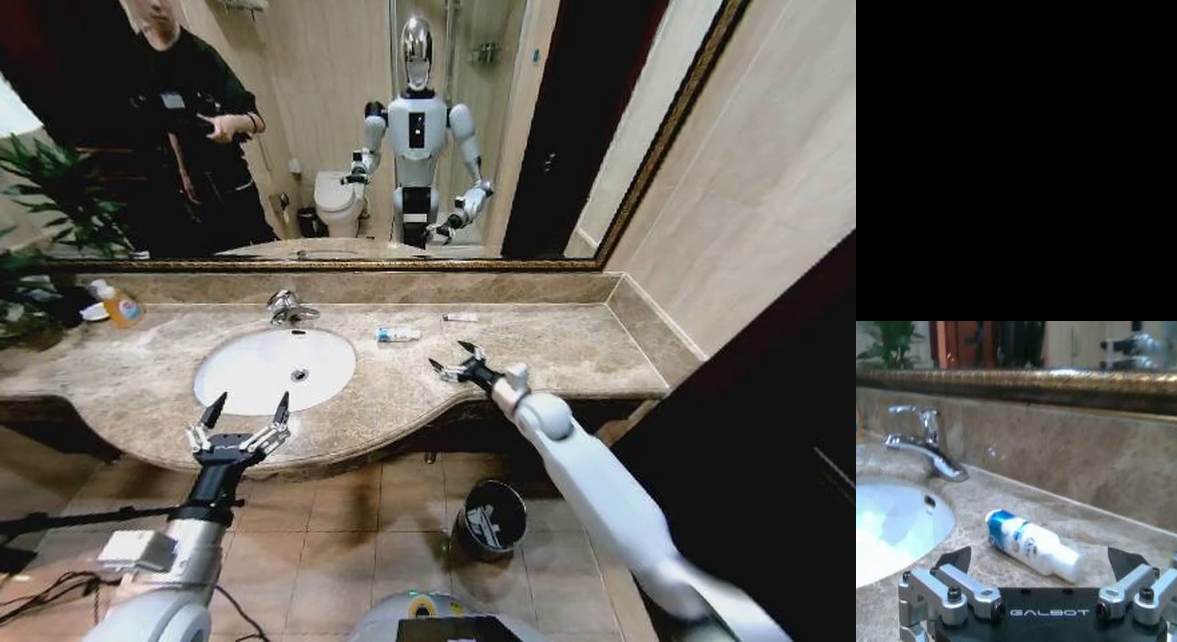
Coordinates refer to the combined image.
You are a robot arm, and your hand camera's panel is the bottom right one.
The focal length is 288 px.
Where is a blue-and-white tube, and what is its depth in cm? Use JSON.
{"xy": [1031, 544], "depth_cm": 35.6}
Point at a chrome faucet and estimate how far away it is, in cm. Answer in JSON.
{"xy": [927, 446], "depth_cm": 62.7}
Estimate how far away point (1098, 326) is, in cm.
245.0
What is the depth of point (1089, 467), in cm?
49.9
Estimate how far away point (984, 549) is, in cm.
40.8
